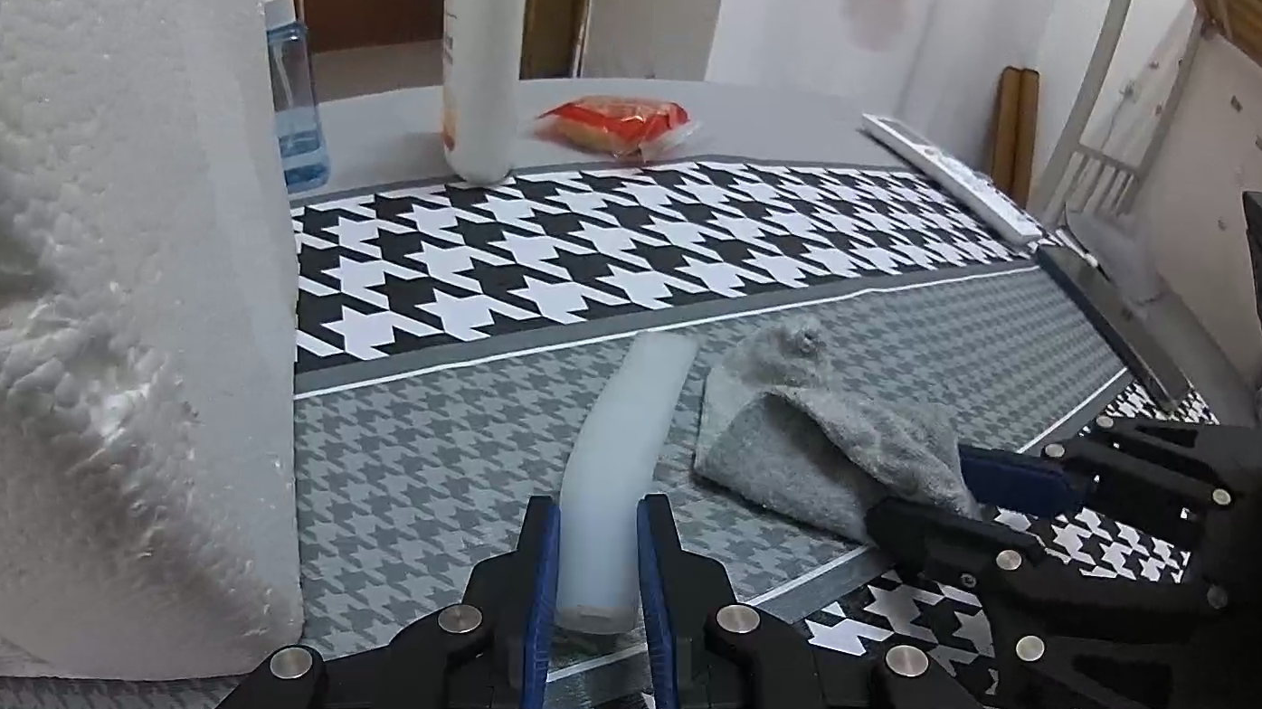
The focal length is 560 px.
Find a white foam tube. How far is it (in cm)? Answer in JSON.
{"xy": [619, 447], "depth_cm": 14.3}
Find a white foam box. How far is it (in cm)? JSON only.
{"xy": [141, 161], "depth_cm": 5.8}
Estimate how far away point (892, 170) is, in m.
0.377
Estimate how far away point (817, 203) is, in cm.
30.3
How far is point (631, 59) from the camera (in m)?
1.542
